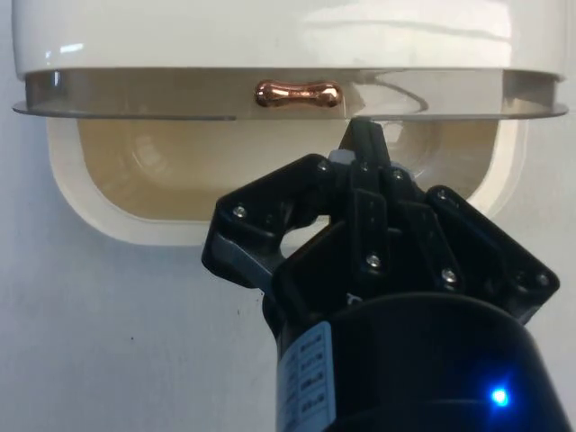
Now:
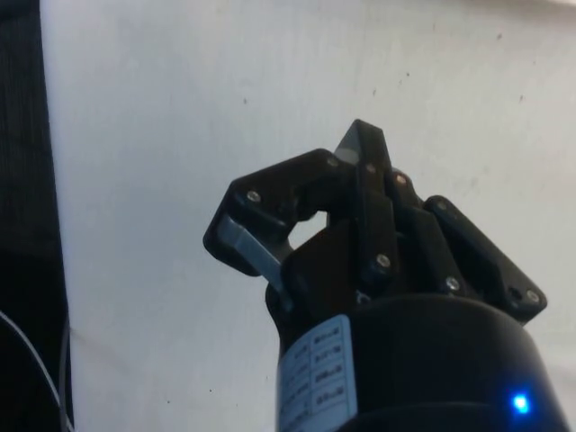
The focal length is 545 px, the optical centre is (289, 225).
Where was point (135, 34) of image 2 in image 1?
[37, 305]
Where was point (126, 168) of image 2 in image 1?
[42, 415]
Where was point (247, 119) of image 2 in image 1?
[142, 354]
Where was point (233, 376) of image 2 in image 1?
out of view
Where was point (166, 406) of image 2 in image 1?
out of view
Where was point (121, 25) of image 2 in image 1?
[25, 300]
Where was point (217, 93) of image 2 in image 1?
[112, 338]
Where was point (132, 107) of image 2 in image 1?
[41, 362]
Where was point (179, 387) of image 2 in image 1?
out of view
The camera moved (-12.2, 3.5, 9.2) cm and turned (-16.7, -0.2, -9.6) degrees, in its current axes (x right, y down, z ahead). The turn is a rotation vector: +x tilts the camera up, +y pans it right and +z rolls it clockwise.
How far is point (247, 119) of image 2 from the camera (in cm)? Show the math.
Match in image 1: (142, 354)
Lens distortion: small
Corrected for the turn = (142, 354) rotated by (16.7, 0.2, 9.6) degrees = (141, 168)
Disparity in x = 141 - 247 = -106 px
Pixels from centre = 141 - 289 = -148 px
Depth = (focal length * move right - pixels from centre * move ahead) / disparity = (545 * (-12.2) - (-148) * 9.2) / (-106) = (-6649 - (-1361.6)) / (-106) = -5287.4 / (-106) = 49.9 cm
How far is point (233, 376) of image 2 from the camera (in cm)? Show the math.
Match in image 1: out of view, so can't triangulate
Depth: about 67.3 cm
